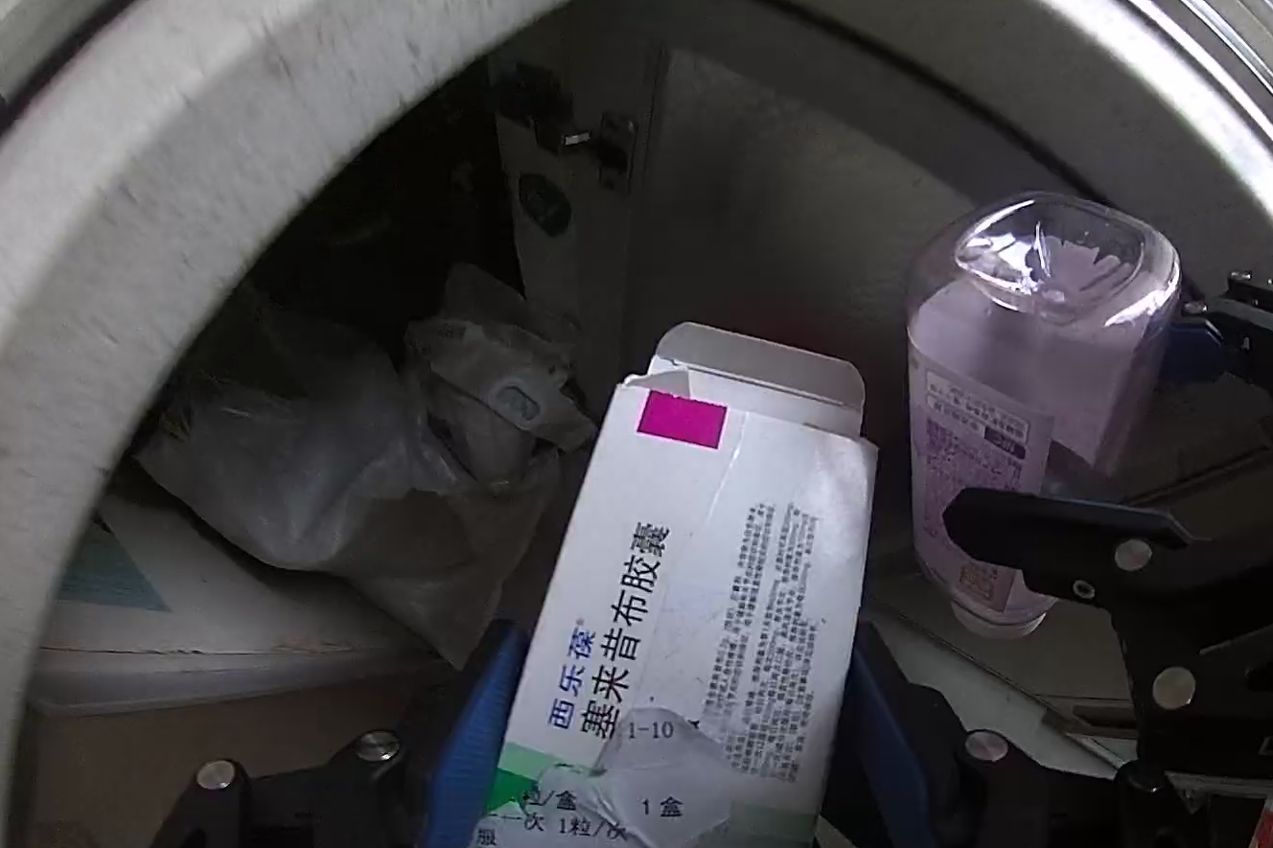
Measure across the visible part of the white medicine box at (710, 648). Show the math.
Real size: about 5.2 cm
Edge pixels: (542, 605), (845, 683)
Apparent size = sqrt((845 - 542)^2 + (683 - 605)^2) = 313 px
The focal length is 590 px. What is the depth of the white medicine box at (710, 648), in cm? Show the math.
Depth = focal length * real size / apparent size = 590 * 5.2 / 313 = 9.8 cm
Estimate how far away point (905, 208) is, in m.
0.213
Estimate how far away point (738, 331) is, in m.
0.383
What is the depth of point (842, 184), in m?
0.222
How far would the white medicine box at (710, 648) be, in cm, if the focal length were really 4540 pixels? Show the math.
Depth = focal length * real size / apparent size = 4540 * 5.2 / 313 = 75.4 cm
